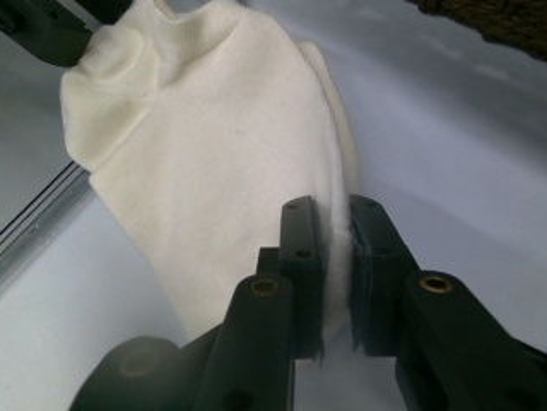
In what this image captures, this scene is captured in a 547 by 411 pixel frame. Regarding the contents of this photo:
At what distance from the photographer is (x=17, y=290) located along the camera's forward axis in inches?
5.64

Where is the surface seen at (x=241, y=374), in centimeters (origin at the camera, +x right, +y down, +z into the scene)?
(-0.4, 2.2, 5.0)

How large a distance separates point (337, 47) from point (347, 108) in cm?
3.0

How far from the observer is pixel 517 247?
0.342 ft

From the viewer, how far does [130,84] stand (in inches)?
5.09

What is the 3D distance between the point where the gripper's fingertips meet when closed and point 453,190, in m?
0.043

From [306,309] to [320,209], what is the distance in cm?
3.0

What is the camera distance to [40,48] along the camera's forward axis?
0.453ft

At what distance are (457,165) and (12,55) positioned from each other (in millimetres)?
218

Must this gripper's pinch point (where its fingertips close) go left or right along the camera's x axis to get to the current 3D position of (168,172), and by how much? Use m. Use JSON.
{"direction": "left", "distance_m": 0.047}

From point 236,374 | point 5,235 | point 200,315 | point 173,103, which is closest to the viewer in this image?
point 236,374

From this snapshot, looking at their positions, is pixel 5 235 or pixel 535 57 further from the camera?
pixel 5 235

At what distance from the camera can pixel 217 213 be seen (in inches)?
4.13

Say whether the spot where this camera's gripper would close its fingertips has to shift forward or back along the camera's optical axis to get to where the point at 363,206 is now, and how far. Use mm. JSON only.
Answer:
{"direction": "back", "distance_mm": 24}

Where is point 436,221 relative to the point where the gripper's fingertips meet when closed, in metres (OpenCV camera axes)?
(0.035, -0.001, 0.001)

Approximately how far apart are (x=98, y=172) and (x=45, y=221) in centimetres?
5.1

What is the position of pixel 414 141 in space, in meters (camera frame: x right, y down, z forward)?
(0.049, -0.022, 0.125)

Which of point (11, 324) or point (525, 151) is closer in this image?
point (525, 151)

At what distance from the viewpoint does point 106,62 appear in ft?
0.428

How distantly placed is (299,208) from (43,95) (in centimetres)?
15.4

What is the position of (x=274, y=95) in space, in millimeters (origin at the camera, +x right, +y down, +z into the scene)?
(0, -31, 106)

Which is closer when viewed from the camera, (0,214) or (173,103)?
(173,103)

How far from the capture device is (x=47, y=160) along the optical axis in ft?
0.537

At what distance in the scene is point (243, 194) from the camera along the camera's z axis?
10.3 cm

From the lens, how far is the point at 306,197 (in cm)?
9.4

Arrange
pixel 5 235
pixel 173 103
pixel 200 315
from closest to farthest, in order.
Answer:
pixel 200 315, pixel 173 103, pixel 5 235

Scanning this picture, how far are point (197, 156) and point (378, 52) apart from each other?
0.083 meters
